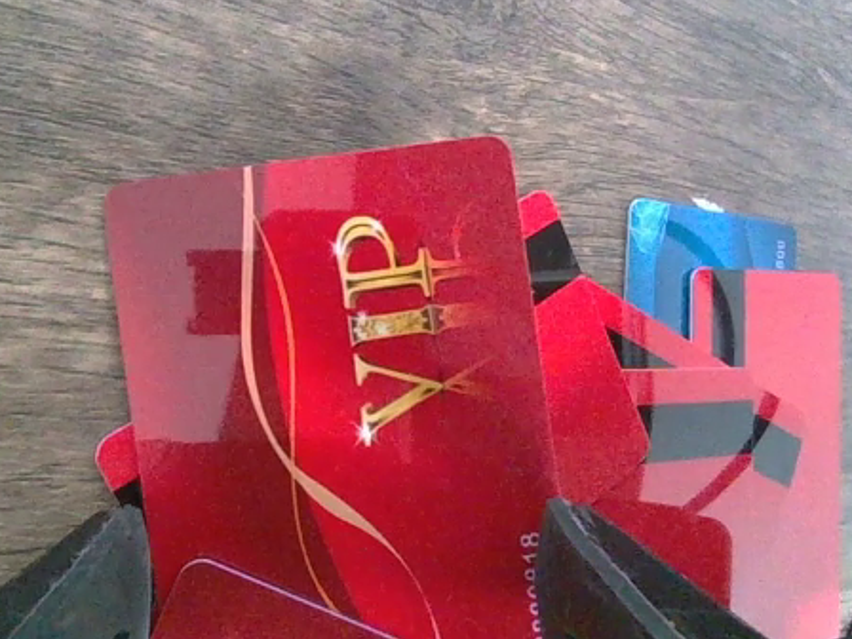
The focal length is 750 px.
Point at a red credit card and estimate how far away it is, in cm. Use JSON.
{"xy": [343, 444], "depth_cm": 9.7}
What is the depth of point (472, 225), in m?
0.098
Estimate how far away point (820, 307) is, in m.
0.170
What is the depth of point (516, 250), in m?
0.098
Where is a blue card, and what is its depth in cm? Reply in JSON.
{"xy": [677, 240], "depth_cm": 14.8}
